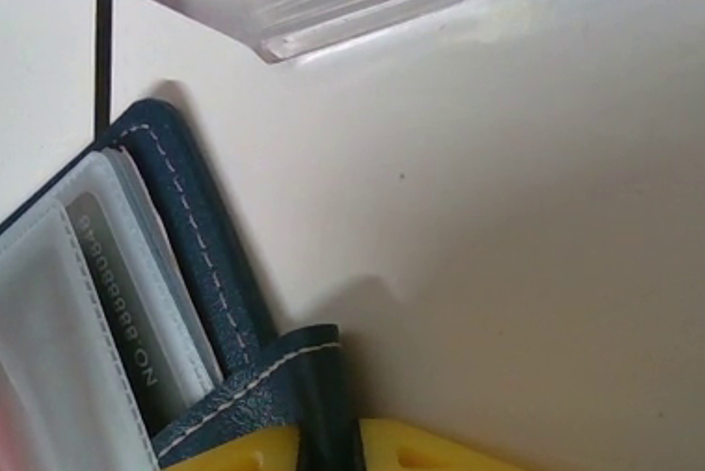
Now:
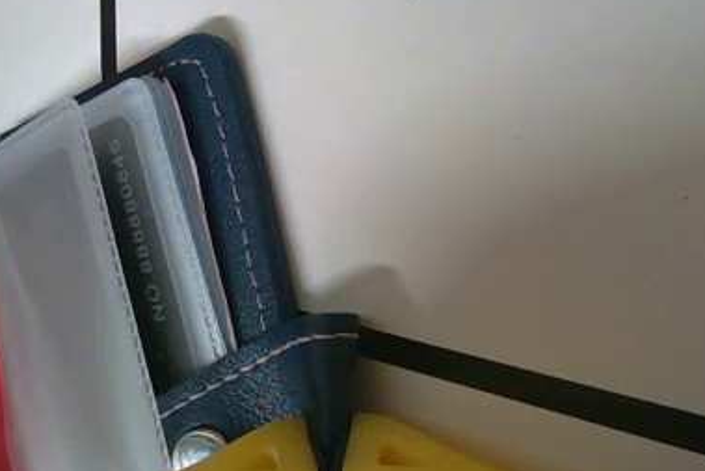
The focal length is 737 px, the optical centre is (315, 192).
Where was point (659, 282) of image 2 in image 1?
out of view
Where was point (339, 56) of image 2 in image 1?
[332, 226]
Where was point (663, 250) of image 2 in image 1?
[636, 460]
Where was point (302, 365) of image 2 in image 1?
moved
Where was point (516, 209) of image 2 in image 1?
[499, 399]
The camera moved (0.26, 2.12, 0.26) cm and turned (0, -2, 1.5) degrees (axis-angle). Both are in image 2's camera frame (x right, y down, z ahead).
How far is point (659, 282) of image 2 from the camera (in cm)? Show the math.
Same point in image 1: out of view, so can't triangulate
Estimated depth ~ 7.2 cm
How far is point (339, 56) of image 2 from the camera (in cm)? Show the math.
Same point in image 1: (332, 226)
Lens distortion: small
With the camera's turn undone = (332, 226) rotated by (0, 2, -1.5) degrees = (359, 225)
Disparity in y = 225 - 56 = 169 px
Pixels from centre = 225 - 192 = 33 px
Depth = (focal length * move down - pixels from centre * move ahead) / disparity = (737 * 2.12 - 33 * 0.26) / 169 = (1562.44 - 8.58) / 169 = 1553.86 / 169 = 9.2 cm
